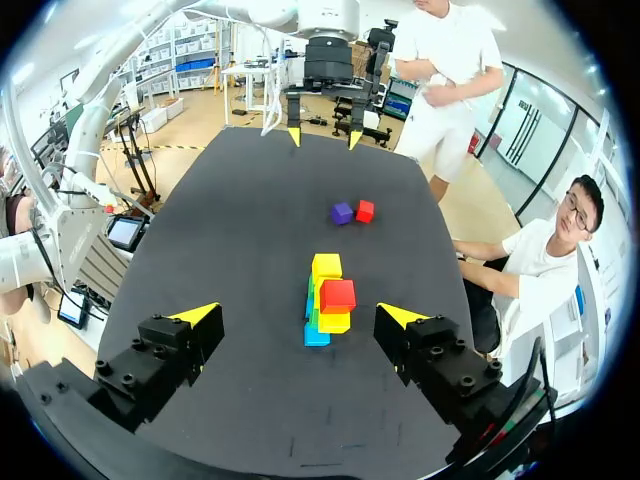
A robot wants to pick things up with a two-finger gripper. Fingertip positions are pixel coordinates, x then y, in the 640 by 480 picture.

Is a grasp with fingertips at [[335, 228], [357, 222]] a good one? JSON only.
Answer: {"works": false, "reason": "slips"}

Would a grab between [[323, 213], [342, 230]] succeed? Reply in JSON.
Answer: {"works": false, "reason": "slips"}

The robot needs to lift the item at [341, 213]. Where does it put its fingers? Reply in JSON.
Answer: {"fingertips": [[322, 207], [359, 226]]}

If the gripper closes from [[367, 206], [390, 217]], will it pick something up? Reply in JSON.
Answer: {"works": false, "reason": "slips"}

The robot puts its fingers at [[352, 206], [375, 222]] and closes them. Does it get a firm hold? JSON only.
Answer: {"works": true}

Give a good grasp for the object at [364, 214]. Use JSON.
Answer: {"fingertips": [[351, 210], [375, 216]]}

